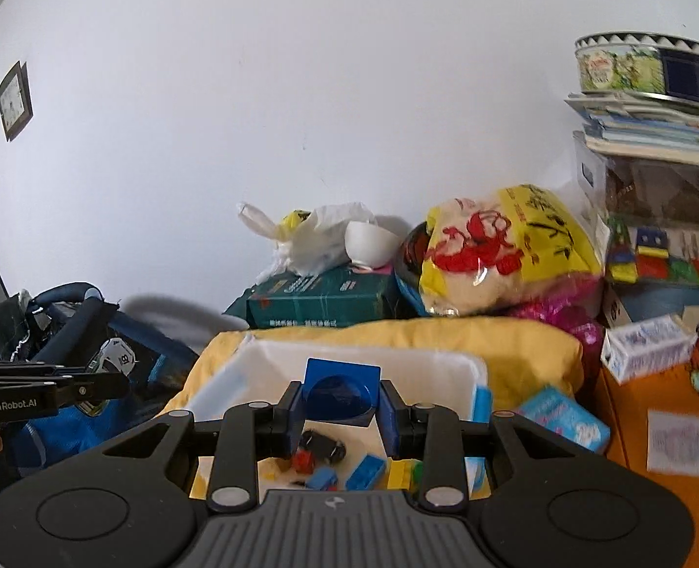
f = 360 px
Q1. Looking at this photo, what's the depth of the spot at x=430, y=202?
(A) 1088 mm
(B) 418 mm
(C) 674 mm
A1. (C)

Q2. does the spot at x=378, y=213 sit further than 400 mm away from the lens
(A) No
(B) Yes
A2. (B)

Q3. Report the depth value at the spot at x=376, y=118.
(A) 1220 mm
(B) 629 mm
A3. (B)

